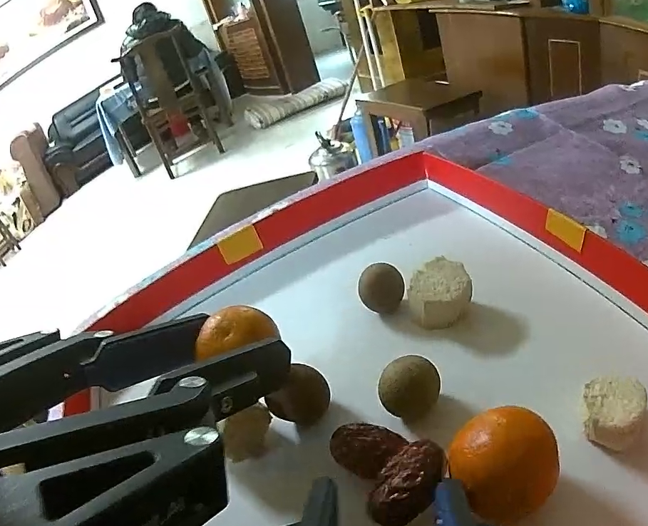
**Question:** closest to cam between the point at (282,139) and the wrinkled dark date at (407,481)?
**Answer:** The wrinkled dark date at (407,481).

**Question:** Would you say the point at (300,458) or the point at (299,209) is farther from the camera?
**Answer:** The point at (299,209).

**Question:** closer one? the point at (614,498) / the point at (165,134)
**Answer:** The point at (614,498).

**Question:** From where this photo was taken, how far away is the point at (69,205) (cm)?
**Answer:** 361.8 cm.

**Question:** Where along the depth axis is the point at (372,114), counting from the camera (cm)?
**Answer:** 153.2 cm.

